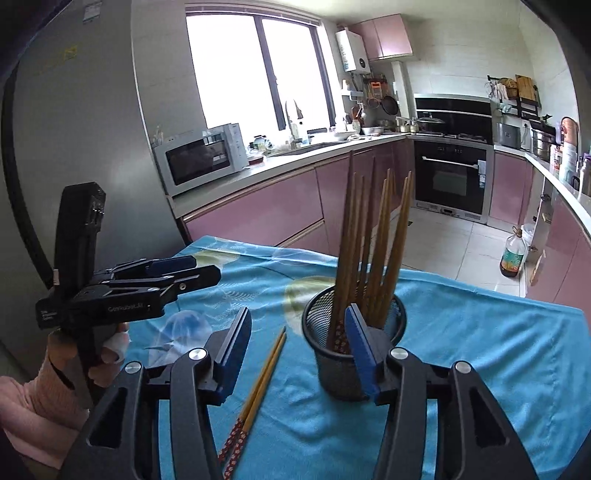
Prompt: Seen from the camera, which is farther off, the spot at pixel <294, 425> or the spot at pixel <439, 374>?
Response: The spot at pixel <294, 425>

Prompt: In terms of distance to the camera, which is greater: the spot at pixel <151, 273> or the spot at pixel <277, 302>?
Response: The spot at pixel <277, 302>

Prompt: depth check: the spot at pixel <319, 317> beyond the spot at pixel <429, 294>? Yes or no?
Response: No

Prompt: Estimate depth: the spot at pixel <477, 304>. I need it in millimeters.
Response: Approx. 245 mm

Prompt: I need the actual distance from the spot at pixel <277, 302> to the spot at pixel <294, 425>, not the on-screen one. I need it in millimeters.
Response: Approx. 194 mm

